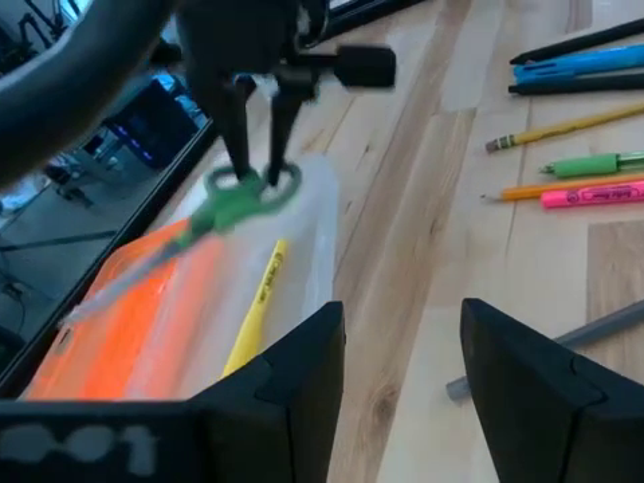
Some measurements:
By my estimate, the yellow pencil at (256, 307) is 12.2 inches from the camera.
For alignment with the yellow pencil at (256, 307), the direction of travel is left.
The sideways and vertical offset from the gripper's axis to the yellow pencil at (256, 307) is 3.5 inches left and 3.6 inches down.
